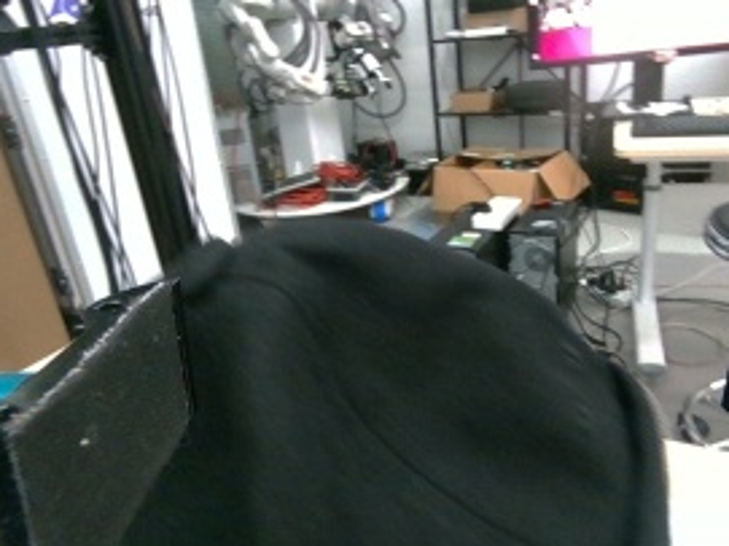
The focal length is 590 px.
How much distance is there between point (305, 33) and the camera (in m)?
2.897

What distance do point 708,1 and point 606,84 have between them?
1584 mm

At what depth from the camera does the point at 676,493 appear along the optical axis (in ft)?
1.222

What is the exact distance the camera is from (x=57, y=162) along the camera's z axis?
1841 mm

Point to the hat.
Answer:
(391, 415)

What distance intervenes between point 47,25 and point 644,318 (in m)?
1.653

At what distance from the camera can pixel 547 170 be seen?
2.483 m

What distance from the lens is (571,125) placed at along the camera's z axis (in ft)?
9.246

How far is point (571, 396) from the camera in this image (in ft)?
0.449

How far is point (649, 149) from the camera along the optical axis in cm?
123.0

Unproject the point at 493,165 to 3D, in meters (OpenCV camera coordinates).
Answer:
(0.619, -0.513, 2.768)

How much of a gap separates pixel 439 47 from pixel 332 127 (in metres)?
0.739

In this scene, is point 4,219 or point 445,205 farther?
point 445,205

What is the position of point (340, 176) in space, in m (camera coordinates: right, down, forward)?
(-0.121, -0.502, 3.055)

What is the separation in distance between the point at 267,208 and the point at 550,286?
1.672 metres

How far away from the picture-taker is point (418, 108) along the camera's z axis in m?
3.382

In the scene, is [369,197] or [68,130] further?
[369,197]

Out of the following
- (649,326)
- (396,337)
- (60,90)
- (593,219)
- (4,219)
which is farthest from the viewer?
(593,219)
